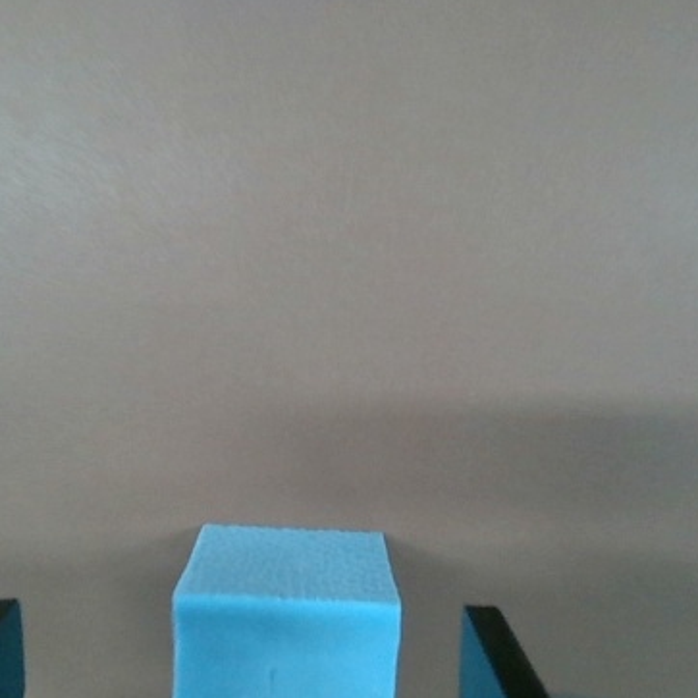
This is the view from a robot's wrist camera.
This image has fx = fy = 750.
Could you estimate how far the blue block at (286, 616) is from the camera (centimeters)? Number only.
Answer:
19.0
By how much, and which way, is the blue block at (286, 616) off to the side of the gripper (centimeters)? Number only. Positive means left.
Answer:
-0.8
